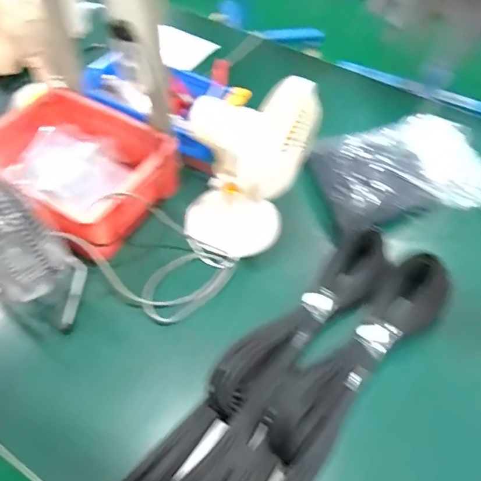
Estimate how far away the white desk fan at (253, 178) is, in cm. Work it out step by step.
Opposite edges: (294, 75), (228, 257)
True span ≈ 33.6 cm
Span in the image = √((294 − 228)² + (257 − 75)²) = 194 px
Focal length ≈ 460 px
Distance = focal length × true span ÷ span in the image = 460 × 33.6 ÷ 194 = 79.7 cm
